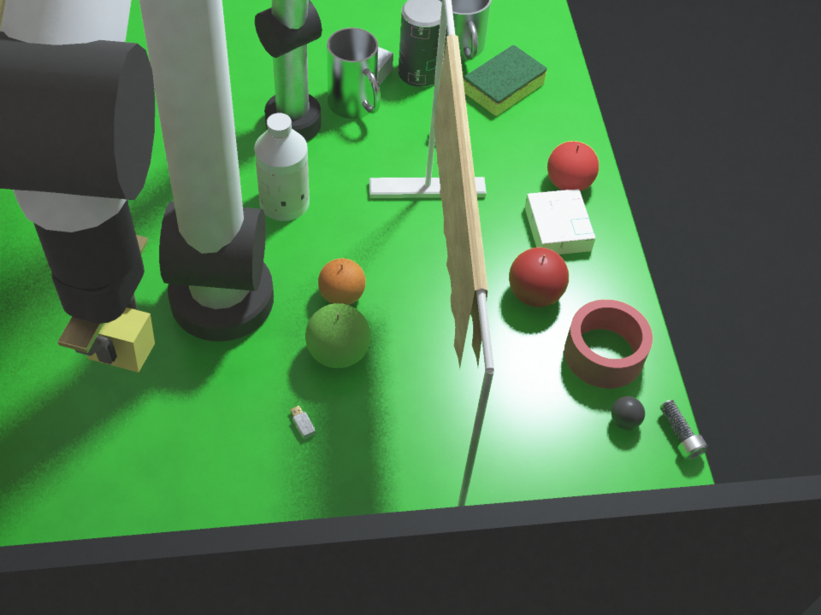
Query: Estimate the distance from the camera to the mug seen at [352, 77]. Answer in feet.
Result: roughly 4.9 ft
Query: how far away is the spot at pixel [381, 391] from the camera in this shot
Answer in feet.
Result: roughly 4.3 ft
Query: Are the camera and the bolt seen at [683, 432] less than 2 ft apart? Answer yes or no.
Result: no
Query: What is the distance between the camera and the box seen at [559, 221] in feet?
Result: roughly 4.7 ft
